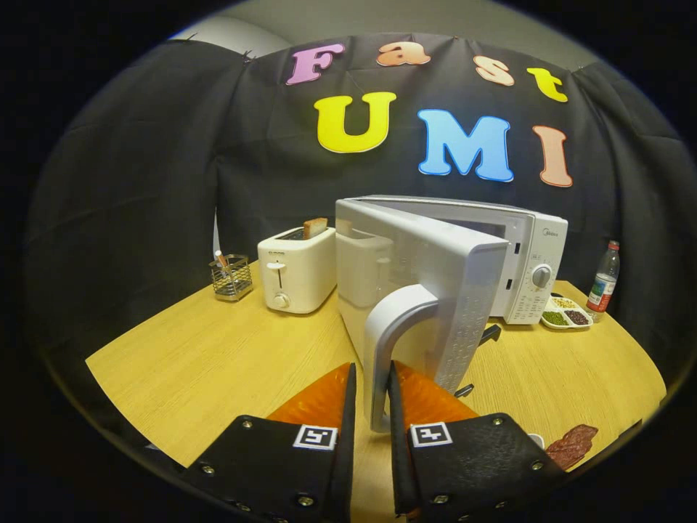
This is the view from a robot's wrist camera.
Between the white two-slot toaster at (295,272) and the white microwave at (524,254), the one more in the foreground is the white microwave.
Measured in 3D, the distance from the white microwave at (524,254) to the white two-slot toaster at (295,272) is 40.3 cm.
The z-distance from the camera to point (245,200) is 88.7 cm.
Point (489,319) has a depth from the camera of 39.3 cm.
